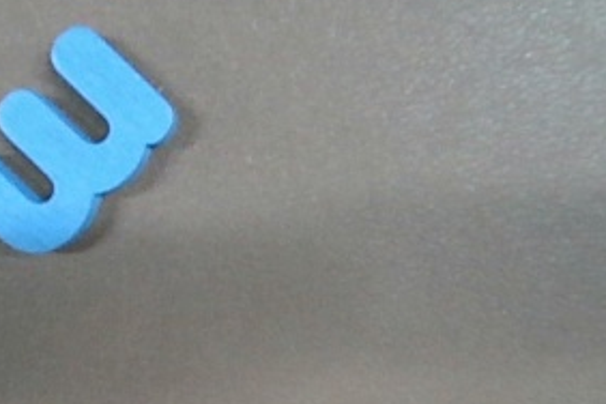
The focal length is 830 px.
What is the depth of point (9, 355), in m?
0.153
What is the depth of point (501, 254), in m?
0.147
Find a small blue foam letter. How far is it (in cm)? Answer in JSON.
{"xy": [82, 168], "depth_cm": 14.0}
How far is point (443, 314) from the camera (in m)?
0.149
